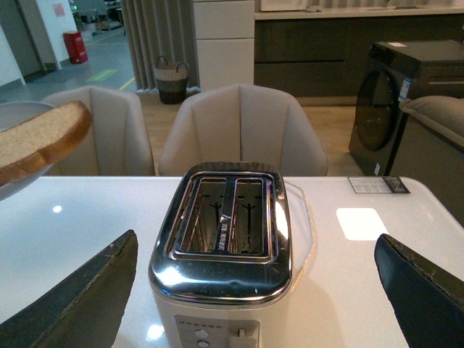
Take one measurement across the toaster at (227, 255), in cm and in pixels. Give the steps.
Real size ~ 14.7 cm
Edges: (151, 255), (291, 255)
Apparent size = 291 - 151 = 140 px
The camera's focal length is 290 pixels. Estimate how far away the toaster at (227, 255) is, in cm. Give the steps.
Depth = focal length * real size / apparent size = 290 * 14.7 / 140 = 30.4 cm
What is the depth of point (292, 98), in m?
0.91
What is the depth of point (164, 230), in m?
0.34
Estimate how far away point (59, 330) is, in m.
0.06
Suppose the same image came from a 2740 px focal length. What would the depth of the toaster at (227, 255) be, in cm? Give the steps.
Depth = focal length * real size / apparent size = 2740 * 14.7 / 140 = 287.7 cm
